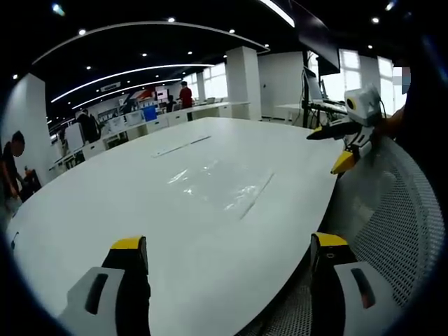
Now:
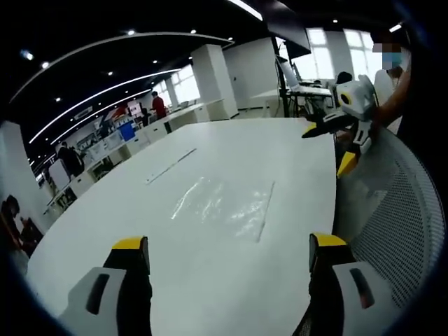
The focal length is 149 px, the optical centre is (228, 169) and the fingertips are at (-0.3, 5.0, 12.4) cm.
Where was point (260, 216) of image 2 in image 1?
[251, 197]
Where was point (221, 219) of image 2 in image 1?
[214, 195]
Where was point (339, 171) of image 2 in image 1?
[334, 167]
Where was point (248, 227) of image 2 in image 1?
[237, 205]
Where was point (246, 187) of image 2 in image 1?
[246, 172]
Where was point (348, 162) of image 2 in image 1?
[345, 159]
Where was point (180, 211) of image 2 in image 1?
[176, 182]
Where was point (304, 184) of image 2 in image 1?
[301, 180]
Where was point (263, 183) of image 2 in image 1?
[263, 171]
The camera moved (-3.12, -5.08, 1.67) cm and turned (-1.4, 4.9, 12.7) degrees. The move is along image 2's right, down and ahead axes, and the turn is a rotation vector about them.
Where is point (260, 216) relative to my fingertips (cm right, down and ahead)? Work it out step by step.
In image 1: (251, 197)
Lens distortion: too large to triangulate
Depth ≈ 27.6 cm
Right of the camera ≈ 6.3 cm
Down from the camera ≈ 9.3 cm
From the fingertips = (right, down, depth) - fingertips = (6.3, 9.3, 27.6) - (-0.3, 5.0, 12.4) = (6.6, 4.3, 15.2) cm
Is that point where the fingertips would close? no
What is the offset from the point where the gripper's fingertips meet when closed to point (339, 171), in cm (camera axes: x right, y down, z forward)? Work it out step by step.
In image 1: (334, 167)
Lens distortion: too large to triangulate
Depth ≈ 20.0 cm
Right of the camera ≈ 18.7 cm
Down from the camera ≈ 0.5 cm
From the fingertips = (right, down, depth) - fingertips = (18.7, 0.5, 20.0) - (-0.3, 5.0, 12.4) = (19.0, -4.5, 7.6) cm
Is that point where the fingertips would close? no
